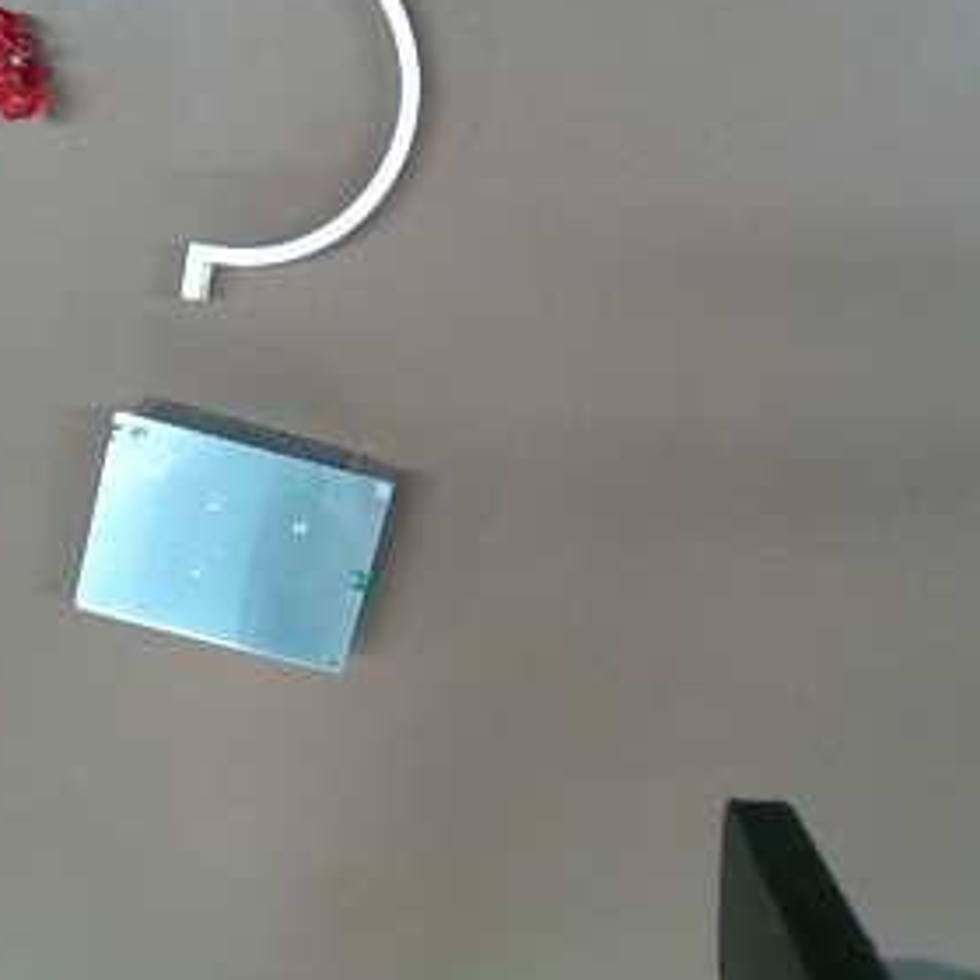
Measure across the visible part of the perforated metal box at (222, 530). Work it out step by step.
True span ≈ 12.9 cm
Opposite edges: (100, 498), (371, 569)
Span in the image = √((371 − 100)² + (569 − 498)²) = 280 px
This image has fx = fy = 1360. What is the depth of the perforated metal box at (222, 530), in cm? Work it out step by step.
Distance = focal length × true span / span in the image = 1360 × 12.9 / 280 = 62.7 cm
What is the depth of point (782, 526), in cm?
65.8
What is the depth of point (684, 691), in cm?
67.7
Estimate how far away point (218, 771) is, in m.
0.692
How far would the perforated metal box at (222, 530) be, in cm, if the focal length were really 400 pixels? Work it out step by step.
Distance = focal length × true span / span in the image = 400 × 12.9 / 280 = 18.4 cm
